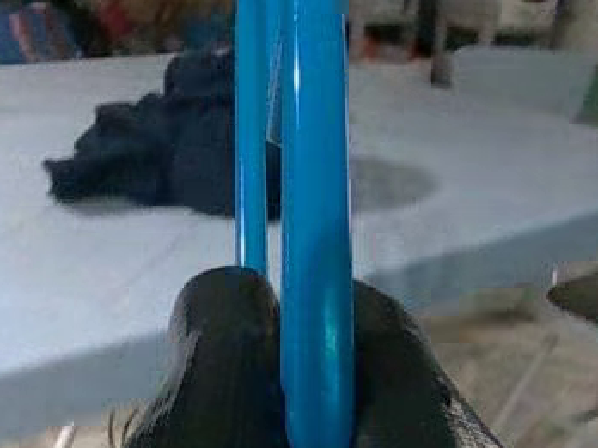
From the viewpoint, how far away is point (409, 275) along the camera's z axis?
16.55 inches

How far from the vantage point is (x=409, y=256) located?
0.429m

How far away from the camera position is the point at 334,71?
0.071 meters

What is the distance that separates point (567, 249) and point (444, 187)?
0.100m

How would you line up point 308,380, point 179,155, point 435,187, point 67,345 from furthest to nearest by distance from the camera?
point 435,187 → point 179,155 → point 67,345 → point 308,380

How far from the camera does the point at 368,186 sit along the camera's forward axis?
0.542m

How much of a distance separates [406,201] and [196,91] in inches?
6.70

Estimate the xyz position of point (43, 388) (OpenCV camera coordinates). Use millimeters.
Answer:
(-119, 77, 314)

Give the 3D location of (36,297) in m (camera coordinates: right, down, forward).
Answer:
(-0.142, 0.040, 0.368)

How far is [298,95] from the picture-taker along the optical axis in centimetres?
7.0

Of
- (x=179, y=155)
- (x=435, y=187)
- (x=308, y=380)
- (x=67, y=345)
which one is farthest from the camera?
(x=435, y=187)

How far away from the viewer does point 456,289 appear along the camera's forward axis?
1.457ft

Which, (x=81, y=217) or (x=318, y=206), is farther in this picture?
(x=81, y=217)

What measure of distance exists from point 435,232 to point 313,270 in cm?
40.8

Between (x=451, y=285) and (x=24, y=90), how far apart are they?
24.95 inches

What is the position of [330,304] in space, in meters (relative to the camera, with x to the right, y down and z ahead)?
(0.003, 0.008, 0.065)

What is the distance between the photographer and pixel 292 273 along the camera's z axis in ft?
0.219

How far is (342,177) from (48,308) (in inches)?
12.73

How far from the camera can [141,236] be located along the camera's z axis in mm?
443

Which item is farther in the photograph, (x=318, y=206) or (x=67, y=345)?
(x=67, y=345)

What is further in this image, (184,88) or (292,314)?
(184,88)

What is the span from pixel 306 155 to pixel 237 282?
2.0 cm

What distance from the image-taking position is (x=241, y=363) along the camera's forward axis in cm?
6.7
